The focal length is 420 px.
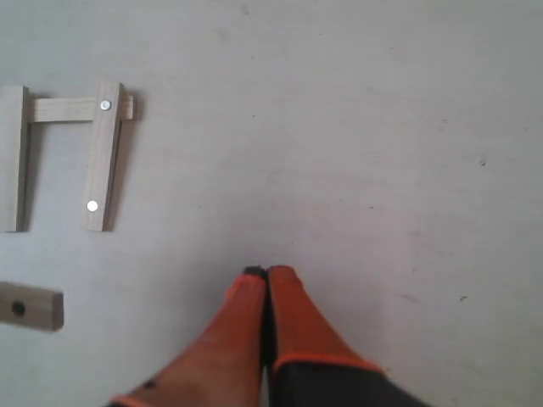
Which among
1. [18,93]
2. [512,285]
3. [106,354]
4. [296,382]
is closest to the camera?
[296,382]

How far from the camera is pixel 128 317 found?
0.297 meters

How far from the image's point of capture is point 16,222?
31.2 centimetres

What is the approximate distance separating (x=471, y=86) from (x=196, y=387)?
0.970 ft

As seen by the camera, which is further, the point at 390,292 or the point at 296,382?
the point at 390,292

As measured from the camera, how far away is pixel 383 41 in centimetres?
30.9

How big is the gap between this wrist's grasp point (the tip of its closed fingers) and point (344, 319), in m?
0.176

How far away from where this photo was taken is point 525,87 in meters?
0.292

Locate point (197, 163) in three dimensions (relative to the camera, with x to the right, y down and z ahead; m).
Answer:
(-0.054, -0.017, 0.310)

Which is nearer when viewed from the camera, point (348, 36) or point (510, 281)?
point (510, 281)

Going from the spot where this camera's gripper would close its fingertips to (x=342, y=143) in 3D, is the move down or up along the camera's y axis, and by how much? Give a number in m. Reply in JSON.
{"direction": "up", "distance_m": 0.062}

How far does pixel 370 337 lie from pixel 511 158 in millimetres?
152

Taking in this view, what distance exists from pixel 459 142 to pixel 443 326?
0.123 metres

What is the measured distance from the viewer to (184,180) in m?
0.309

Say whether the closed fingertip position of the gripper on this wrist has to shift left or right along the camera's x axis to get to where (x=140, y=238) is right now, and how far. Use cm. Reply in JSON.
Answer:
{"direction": "left", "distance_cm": 9.4}

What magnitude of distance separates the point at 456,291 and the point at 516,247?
48 mm

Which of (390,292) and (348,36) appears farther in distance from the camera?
(348,36)

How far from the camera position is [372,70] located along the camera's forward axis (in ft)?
1.005

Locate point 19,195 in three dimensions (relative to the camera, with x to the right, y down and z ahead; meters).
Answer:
(-0.188, 0.007, 0.315)

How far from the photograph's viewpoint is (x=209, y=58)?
1.059 ft

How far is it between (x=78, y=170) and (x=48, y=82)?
0.255ft

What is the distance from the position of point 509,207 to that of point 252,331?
25.5 cm

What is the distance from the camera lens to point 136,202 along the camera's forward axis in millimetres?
310

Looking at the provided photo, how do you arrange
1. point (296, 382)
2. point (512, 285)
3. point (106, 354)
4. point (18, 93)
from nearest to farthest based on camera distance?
point (296, 382), point (512, 285), point (106, 354), point (18, 93)

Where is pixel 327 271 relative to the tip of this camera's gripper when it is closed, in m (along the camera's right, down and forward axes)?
(0.039, 0.027, 0.166)

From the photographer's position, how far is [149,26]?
0.334 metres

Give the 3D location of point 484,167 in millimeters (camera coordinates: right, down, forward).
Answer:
(145, -13, 286)
